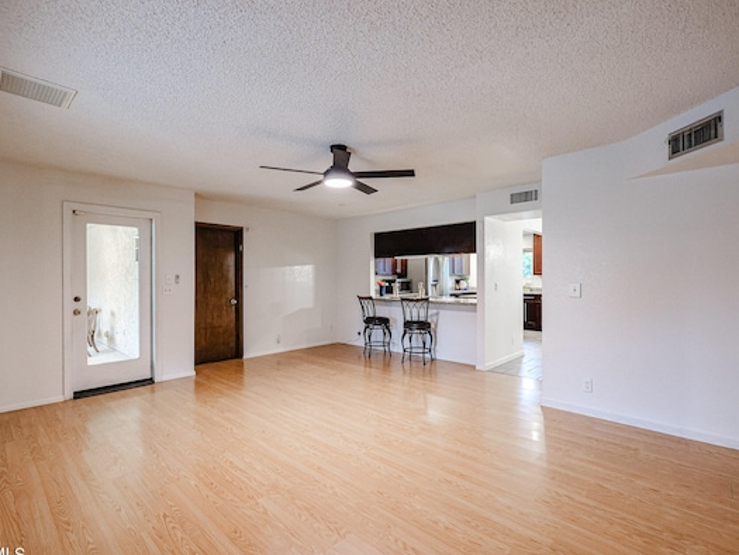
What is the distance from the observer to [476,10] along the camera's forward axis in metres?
1.66

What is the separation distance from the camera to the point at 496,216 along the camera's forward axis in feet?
16.9

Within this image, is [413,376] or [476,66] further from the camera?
[413,376]

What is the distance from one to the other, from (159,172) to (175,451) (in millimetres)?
2918

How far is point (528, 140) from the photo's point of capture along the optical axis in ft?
10.6

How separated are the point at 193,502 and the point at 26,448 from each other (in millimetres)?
1746

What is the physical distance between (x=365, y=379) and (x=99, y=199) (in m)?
3.76

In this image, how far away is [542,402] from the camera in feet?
12.4

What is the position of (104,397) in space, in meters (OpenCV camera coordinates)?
(-2.89, 1.32, 4.14)

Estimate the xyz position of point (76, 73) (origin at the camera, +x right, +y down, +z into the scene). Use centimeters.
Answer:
(-167, -116, 218)

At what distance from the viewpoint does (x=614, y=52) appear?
6.46 feet

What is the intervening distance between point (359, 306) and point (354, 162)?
373 centimetres

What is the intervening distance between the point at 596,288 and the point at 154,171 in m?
4.65

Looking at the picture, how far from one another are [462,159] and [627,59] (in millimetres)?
1779

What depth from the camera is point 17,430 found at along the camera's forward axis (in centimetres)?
327

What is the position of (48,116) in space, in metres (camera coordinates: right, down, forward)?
(-2.30, -1.15, 2.74)

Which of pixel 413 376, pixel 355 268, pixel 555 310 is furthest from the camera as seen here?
pixel 355 268

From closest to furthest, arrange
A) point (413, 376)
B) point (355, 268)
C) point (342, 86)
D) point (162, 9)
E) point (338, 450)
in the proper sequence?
point (162, 9) < point (342, 86) < point (338, 450) < point (413, 376) < point (355, 268)

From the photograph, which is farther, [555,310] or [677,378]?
[555,310]

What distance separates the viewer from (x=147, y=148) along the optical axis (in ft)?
11.2

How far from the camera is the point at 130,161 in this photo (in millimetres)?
3771

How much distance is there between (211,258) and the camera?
5.89 m

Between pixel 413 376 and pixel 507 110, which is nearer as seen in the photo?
pixel 507 110
